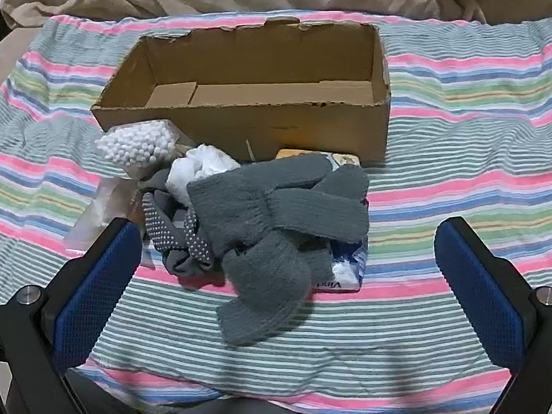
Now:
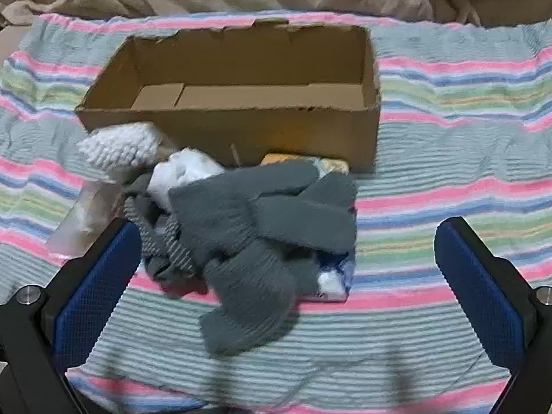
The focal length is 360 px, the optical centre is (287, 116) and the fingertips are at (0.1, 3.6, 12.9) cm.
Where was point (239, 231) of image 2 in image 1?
[256, 222]
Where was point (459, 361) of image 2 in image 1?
[467, 350]
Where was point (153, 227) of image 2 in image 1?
[171, 221]
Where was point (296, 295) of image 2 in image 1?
[310, 285]
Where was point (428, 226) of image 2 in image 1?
[436, 218]
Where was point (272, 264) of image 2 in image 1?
[288, 254]
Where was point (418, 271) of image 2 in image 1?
[427, 261]
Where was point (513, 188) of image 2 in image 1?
[519, 180]
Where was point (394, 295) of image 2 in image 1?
[405, 284]
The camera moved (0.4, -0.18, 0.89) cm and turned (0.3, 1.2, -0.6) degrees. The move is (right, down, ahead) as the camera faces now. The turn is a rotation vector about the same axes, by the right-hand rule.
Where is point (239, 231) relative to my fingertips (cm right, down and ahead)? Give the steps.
Match in image 1: (256, 222)
Lens distortion: small
Without the rotation = (256, 222) rotated by (-0.3, -1.2, 0.6) degrees = (247, 224)
Shift in x = 247 - 239 = 8 px, too small to triangulate
Depth by eye ≈ 19.4 cm
Right of the camera ≈ -2.7 cm
Down from the camera ≈ 6.5 cm
Offset = (right, down, depth) - fingertips = (-2.7, 6.5, 19.4) - (0.1, 3.6, 12.9) = (-2.8, 2.9, 6.5) cm
If I closed now, would that point be between the fingertips? no
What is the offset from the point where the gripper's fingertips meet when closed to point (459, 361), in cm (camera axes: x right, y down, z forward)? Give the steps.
Match in image 1: (467, 350)
Lens distortion: too large to triangulate
Depth by eye ≈ 18.2 cm
Right of the camera ≈ 11.7 cm
Down from the camera ≈ 16.7 cm
Offset = (right, down, depth) - fingertips = (11.7, 16.7, 18.2) - (0.1, 3.6, 12.9) = (11.6, 13.1, 5.3) cm
If I closed now, would that point be between the fingertips? no
